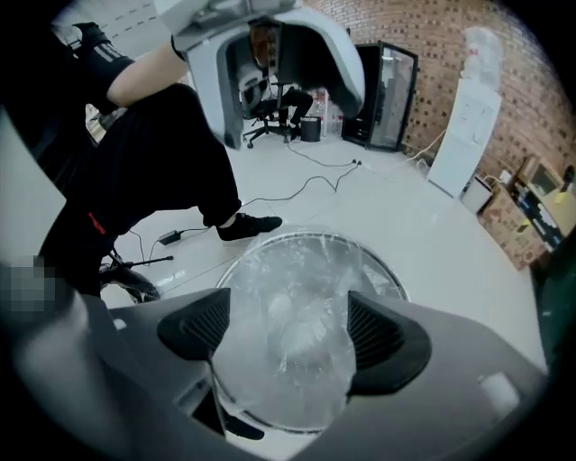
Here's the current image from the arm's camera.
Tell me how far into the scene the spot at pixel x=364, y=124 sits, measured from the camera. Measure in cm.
Somewhere near 104.5 cm.

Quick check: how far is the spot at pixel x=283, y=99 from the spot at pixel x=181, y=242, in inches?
Somewhere around 64.3 in.

